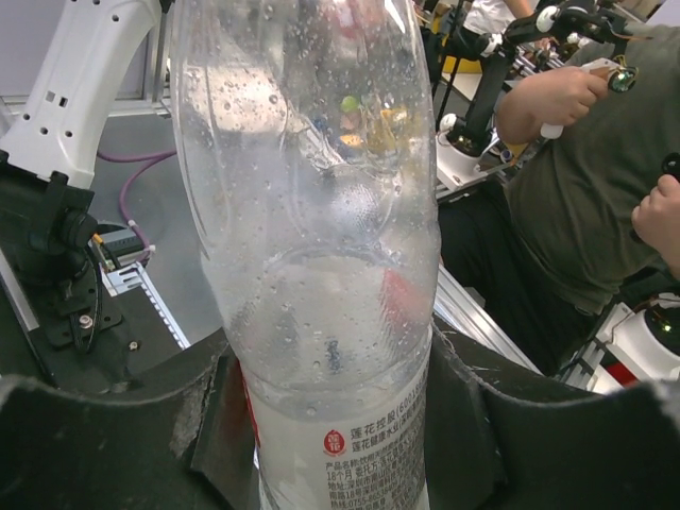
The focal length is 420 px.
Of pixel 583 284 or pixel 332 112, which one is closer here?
pixel 332 112

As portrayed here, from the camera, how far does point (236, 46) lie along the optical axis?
7.4 centimetres

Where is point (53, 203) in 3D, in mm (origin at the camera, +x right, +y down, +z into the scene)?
(-253, -48, 359)

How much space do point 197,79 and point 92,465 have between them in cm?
6.7

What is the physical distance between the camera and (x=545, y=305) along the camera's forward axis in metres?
0.934

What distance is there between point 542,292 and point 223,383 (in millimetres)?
970

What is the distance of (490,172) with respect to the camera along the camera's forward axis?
3.229 ft

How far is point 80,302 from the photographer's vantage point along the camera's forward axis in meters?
0.445

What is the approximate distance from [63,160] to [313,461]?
0.385 m

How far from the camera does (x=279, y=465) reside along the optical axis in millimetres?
96

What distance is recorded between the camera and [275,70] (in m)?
0.075

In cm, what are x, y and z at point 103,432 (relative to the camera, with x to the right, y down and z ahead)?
(-3.7, 2.7, 6.3)

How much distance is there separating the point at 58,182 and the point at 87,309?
151mm

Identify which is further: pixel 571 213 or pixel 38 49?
pixel 571 213

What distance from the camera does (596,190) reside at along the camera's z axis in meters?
0.804

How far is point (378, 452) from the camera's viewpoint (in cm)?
9.4

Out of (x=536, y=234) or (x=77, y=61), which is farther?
(x=536, y=234)

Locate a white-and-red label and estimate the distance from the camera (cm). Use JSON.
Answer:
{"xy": [356, 459], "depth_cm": 9.3}
